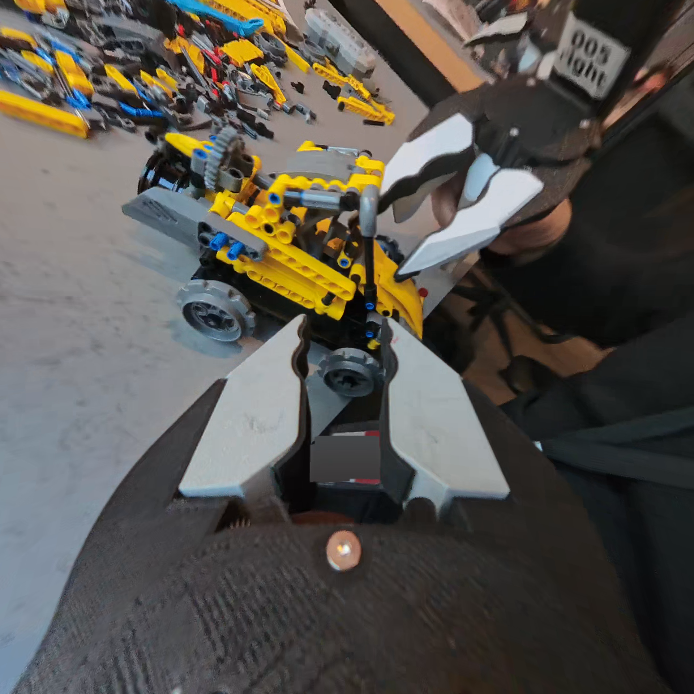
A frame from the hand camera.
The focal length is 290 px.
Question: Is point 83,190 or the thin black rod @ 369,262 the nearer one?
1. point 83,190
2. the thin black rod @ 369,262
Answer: 2. the thin black rod @ 369,262

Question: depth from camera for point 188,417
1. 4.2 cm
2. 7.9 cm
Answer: 2. 7.9 cm

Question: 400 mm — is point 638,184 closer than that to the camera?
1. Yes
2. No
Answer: 2. No

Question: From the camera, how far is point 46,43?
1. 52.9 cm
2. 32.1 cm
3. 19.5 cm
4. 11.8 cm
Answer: 3. 19.5 cm

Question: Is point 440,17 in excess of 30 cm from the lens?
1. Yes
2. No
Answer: 1. Yes

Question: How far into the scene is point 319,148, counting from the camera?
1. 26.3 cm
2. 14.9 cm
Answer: 2. 14.9 cm

